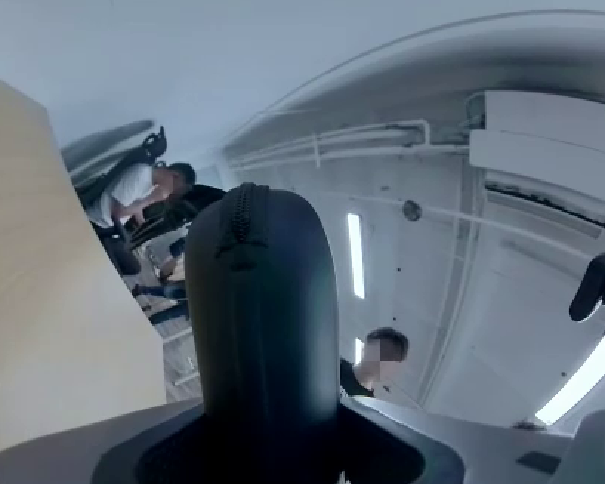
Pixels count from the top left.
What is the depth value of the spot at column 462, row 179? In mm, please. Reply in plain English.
The spot at column 462, row 179 has a depth from the camera of 2062 mm.
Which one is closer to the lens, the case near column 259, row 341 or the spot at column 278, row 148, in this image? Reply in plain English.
Comparing how far the case near column 259, row 341 and the spot at column 278, row 148 are from the camera, the nearer is the case near column 259, row 341.
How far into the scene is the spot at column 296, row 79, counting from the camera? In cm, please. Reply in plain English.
The range from the camera to the spot at column 296, row 79 is 137.8 cm.
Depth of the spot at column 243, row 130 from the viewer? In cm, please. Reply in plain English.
The camera sees the spot at column 243, row 130 at a depth of 299.0 cm.
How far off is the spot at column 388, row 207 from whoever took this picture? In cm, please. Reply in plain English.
The depth of the spot at column 388, row 207 is 316.1 cm.
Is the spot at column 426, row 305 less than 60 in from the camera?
no
